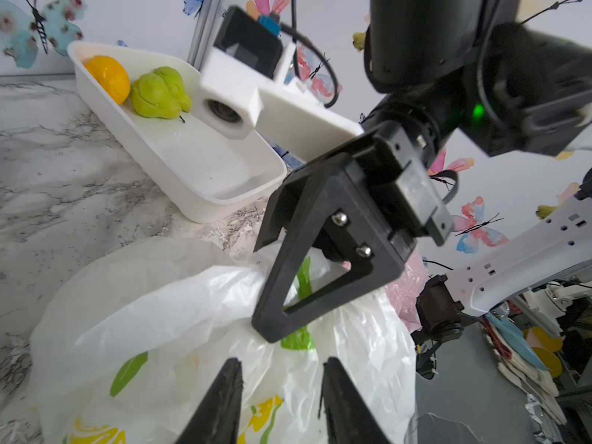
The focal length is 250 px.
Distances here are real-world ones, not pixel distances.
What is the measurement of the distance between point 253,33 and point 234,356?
0.420 ft

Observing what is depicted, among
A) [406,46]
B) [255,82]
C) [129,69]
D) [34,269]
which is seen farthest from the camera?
[129,69]

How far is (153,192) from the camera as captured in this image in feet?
1.245

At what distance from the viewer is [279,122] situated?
121 mm

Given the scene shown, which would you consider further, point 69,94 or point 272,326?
point 69,94

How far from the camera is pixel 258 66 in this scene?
0.102 metres

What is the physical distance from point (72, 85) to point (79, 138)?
13.0 centimetres

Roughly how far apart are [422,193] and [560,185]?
0.721 meters

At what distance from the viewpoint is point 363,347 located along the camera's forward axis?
0.412 ft

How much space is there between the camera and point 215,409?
65mm

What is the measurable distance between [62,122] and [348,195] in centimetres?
46.8

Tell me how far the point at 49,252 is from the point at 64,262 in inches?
0.67

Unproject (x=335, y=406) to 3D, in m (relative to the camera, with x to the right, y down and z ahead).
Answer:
(0.012, 0.053, 0.076)

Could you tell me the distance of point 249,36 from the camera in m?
0.099

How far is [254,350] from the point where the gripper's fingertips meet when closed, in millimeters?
23

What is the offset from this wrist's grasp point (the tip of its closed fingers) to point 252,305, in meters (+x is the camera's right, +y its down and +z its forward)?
(-0.014, -0.016, 0.018)

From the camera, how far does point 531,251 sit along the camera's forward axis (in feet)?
1.138

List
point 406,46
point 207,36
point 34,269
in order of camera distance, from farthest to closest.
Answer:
point 207,36, point 34,269, point 406,46

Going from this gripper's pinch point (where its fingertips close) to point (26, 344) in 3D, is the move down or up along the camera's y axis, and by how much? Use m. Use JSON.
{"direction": "down", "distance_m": 0.051}

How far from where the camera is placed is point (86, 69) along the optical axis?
0.347 m

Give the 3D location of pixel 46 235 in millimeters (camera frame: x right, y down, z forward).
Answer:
(-281, 15, 261)

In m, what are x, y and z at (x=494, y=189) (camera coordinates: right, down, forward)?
(0.477, -0.073, 0.637)

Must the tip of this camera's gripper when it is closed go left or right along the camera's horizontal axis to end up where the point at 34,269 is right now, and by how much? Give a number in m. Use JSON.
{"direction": "left", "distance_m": 0.264}

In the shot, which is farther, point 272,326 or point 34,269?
point 34,269

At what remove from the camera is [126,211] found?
33.4 centimetres

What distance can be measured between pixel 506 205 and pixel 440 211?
0.697 meters

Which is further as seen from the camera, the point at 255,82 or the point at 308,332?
the point at 308,332
